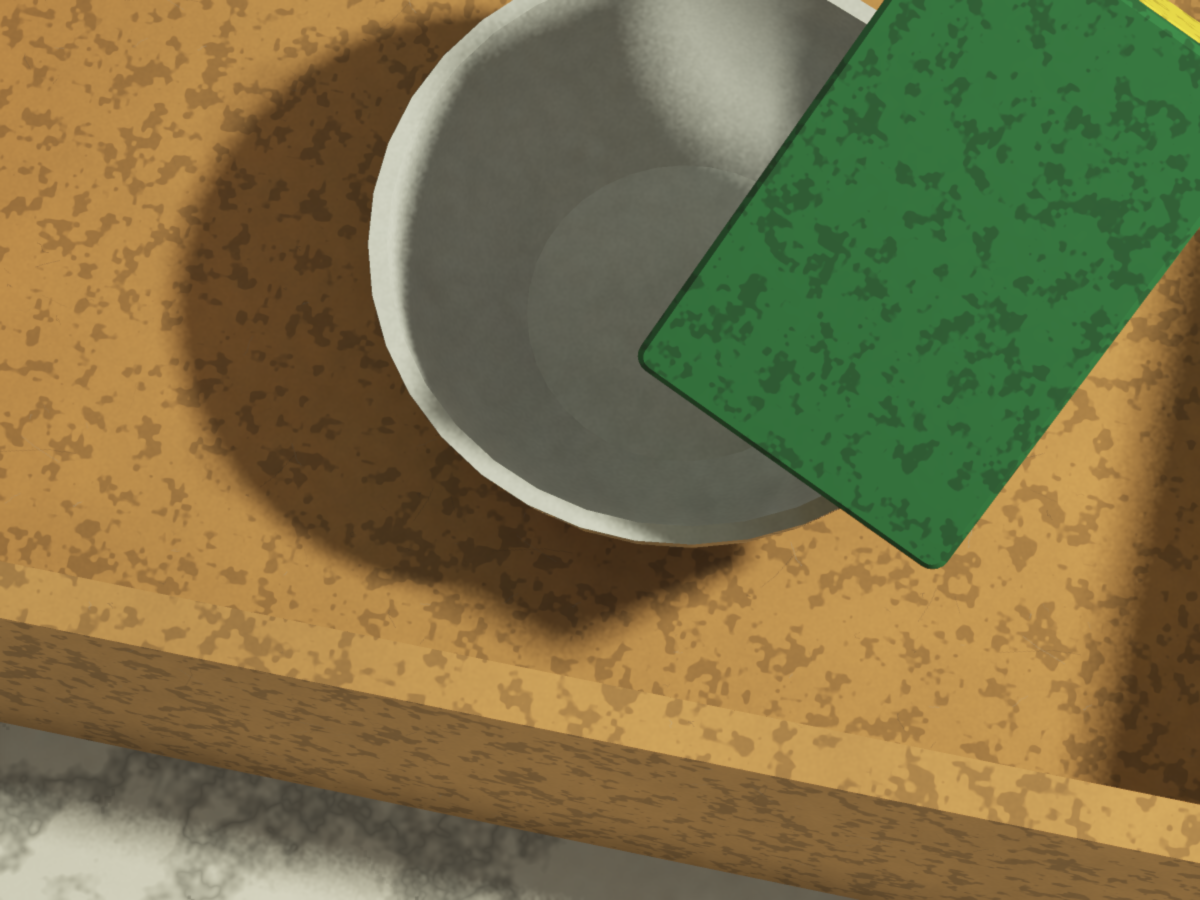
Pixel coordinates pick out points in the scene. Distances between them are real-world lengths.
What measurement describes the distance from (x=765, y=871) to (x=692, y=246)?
109 millimetres

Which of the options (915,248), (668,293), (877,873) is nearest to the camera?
(915,248)

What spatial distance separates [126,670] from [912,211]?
0.445 ft

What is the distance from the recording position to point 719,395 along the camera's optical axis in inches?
20.01

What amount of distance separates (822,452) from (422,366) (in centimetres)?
7.8

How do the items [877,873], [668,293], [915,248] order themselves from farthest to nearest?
[668,293] → [877,873] → [915,248]

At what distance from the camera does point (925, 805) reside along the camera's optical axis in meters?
0.488

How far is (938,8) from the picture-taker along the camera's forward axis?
490 mm

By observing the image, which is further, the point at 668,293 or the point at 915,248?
the point at 668,293

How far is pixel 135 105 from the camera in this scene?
0.602 m

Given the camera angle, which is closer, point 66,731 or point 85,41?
point 66,731

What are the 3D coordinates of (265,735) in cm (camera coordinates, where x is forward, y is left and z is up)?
(53.6, 5.2, -4.5)

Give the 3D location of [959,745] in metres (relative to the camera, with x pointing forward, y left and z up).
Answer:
(0.564, -0.059, -0.049)

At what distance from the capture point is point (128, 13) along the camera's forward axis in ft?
1.995

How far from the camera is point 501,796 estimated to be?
0.542 metres

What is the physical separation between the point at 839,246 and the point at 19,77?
0.579 feet

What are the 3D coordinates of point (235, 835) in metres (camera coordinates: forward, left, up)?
(0.564, 0.060, -0.064)

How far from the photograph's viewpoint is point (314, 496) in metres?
0.579

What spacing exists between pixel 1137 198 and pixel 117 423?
0.187 metres

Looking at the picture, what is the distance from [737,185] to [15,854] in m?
0.167

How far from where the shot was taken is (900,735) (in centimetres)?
56.5

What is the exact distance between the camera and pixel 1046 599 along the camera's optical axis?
0.572 m
